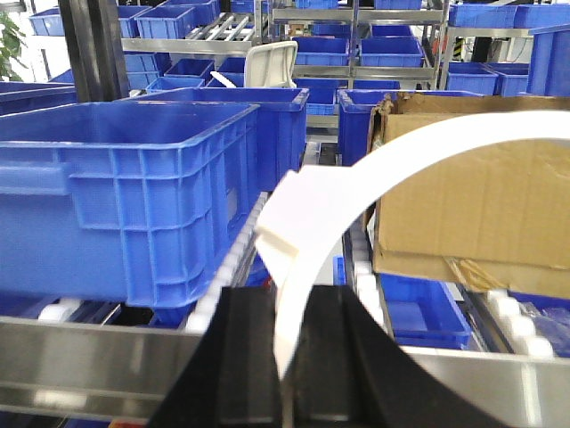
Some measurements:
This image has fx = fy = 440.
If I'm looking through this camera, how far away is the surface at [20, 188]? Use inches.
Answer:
approx. 15.4 inches
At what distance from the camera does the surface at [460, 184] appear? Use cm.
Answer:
approx. 47.5 centimeters
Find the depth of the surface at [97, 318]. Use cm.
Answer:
approx. 47.1 centimeters
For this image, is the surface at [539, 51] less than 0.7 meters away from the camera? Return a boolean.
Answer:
false
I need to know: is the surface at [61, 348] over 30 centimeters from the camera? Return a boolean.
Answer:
true
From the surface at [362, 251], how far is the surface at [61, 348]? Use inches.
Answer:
approx. 14.1 inches
